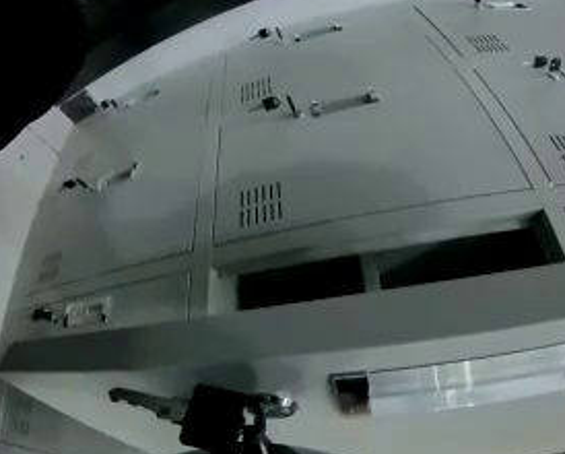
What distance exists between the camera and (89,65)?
708 mm

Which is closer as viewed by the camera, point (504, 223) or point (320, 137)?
point (504, 223)

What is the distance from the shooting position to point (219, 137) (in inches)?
21.34

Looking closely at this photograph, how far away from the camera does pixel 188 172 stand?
0.510m

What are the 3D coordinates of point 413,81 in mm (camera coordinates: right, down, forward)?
(212, -245, 499)

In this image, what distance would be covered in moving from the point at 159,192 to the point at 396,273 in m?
0.388

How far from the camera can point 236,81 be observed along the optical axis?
2.097 feet

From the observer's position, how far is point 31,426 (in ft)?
1.055

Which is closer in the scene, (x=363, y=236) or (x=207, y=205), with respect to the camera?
(x=363, y=236)

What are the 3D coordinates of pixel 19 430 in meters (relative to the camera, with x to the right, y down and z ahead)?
(-0.418, 0.294, 0.321)

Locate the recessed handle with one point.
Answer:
(487,370)

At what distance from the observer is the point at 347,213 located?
38.2 cm

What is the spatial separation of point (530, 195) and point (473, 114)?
15.5cm

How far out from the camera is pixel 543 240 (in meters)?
0.316

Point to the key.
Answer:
(213, 411)

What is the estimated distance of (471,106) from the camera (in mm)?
438

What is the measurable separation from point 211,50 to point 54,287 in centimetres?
65.8

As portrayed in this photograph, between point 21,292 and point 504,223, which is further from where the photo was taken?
point 21,292

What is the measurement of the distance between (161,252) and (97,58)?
0.613 m
